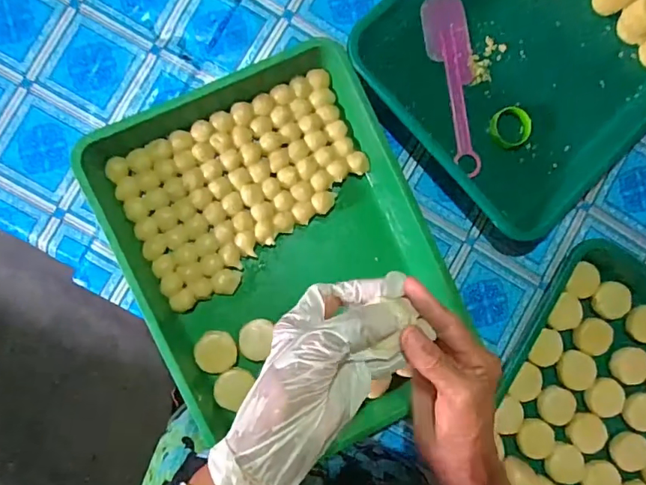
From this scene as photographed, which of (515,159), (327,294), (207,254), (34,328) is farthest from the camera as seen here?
(34,328)

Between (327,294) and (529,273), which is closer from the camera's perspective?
(327,294)

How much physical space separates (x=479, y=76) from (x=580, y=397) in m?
0.36

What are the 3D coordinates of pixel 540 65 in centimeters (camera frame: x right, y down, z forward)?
(23.5, -19.0, 53.9)

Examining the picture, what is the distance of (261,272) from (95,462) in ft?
3.41

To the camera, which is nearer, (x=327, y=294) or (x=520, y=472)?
(x=327, y=294)

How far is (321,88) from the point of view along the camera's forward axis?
50.2 cm

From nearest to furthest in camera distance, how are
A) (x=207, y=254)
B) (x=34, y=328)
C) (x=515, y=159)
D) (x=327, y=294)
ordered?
(x=327, y=294)
(x=207, y=254)
(x=515, y=159)
(x=34, y=328)

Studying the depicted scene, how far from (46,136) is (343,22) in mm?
333

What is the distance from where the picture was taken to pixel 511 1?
54.4 cm

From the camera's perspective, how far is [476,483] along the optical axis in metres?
0.35

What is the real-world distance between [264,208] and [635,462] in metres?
0.47

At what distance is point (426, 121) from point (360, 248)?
15.0 centimetres

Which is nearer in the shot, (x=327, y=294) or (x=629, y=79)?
(x=327, y=294)

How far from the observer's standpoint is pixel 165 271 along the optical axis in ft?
1.57

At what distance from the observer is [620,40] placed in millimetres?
555

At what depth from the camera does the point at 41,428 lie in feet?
3.89

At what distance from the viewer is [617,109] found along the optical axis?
21.80 inches

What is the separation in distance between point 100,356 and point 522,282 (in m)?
1.10

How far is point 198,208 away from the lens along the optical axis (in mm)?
484

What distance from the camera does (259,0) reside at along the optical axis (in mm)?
514

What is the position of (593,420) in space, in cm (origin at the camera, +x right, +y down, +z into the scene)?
(28.6, 18.8, 51.7)

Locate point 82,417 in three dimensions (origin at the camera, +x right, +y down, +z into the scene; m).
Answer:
(-0.608, 0.441, 1.228)
